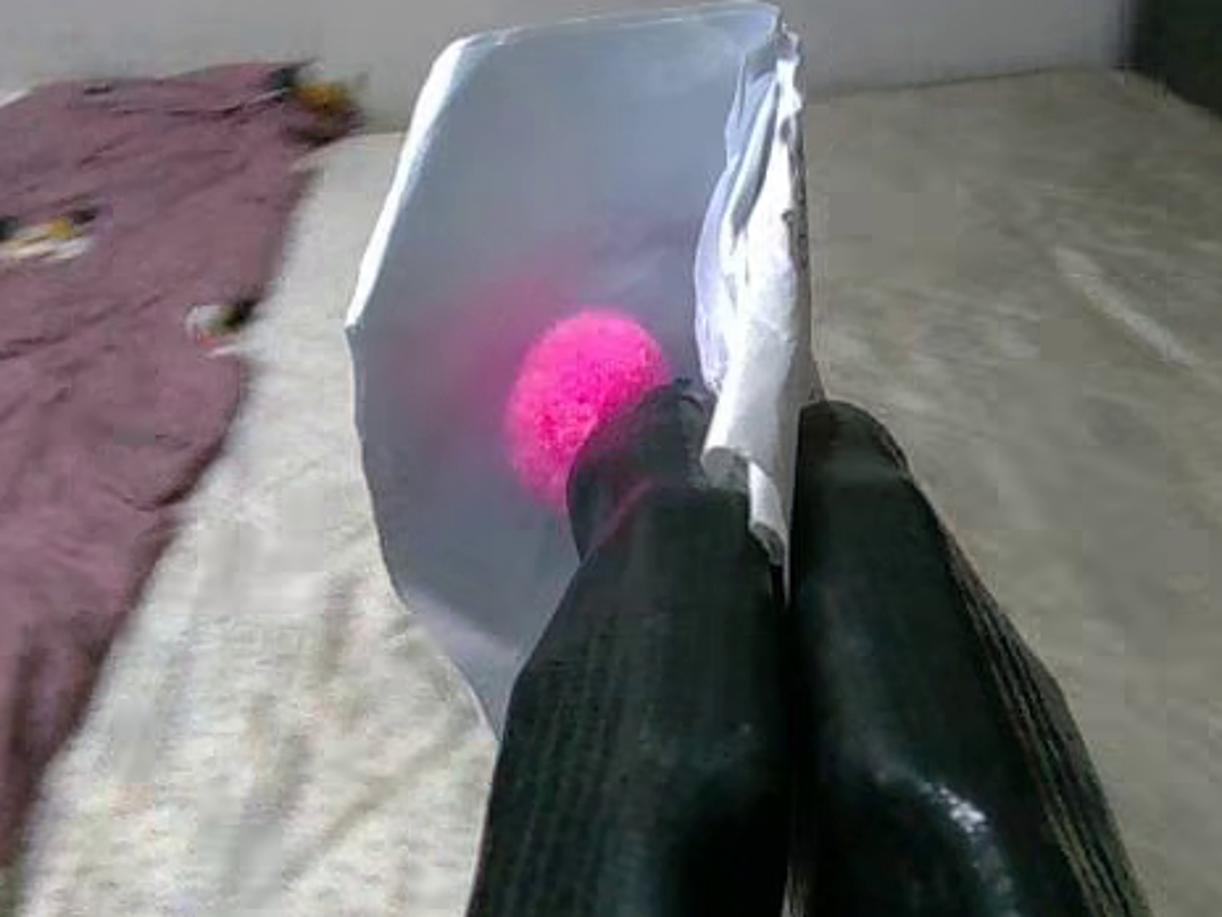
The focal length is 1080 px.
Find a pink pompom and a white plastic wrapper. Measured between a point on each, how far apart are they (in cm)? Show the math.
Pink pompom: at (593, 362), depth ≈ 11.9 cm
White plastic wrapper: at (604, 164), depth ≈ 12.2 cm
Offset in the image plane ≈ 2.3 cm
Depth offset = 12.2 − 11.9 = 0.3 cm
Distance = √(offset in the image plane² + depth offset²) = √(2.3² + 0.3²) = 2.3 cm
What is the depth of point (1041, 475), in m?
0.76
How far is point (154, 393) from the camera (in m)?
0.87
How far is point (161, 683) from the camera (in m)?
0.64
